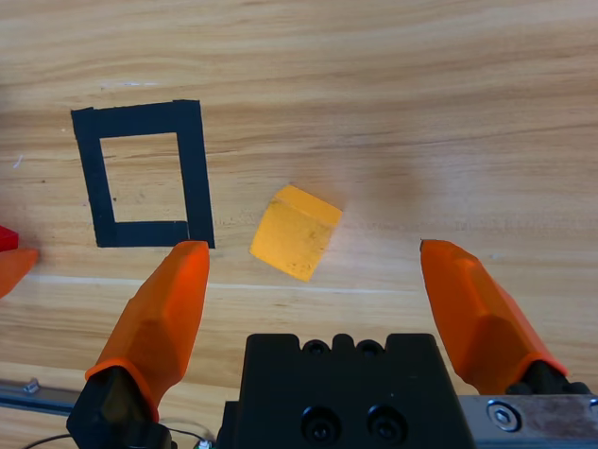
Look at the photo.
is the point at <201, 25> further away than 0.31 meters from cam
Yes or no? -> No
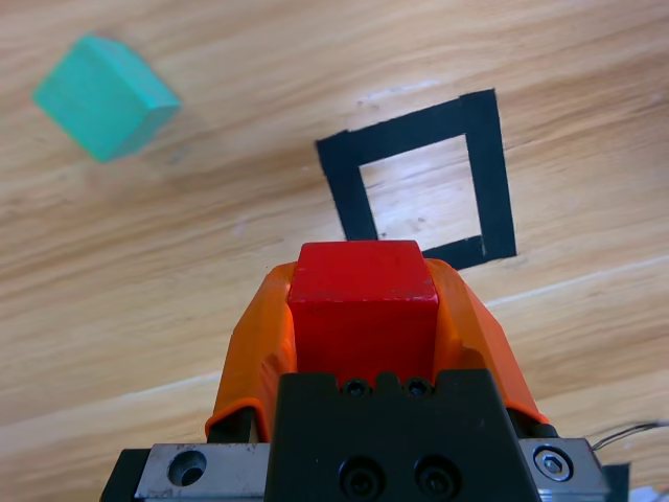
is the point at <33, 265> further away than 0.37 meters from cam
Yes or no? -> No
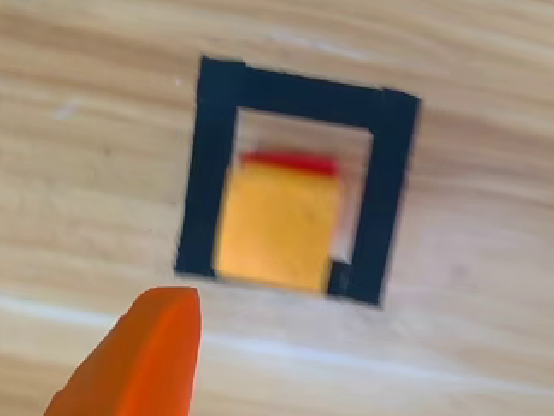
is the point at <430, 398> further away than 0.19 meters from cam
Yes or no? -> Yes
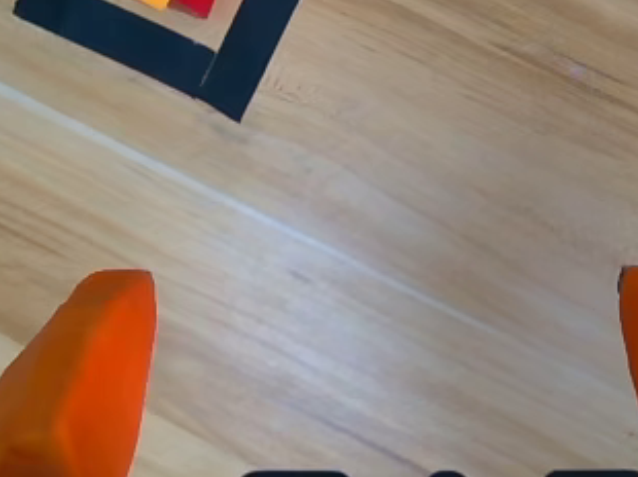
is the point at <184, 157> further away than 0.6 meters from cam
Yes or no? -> No
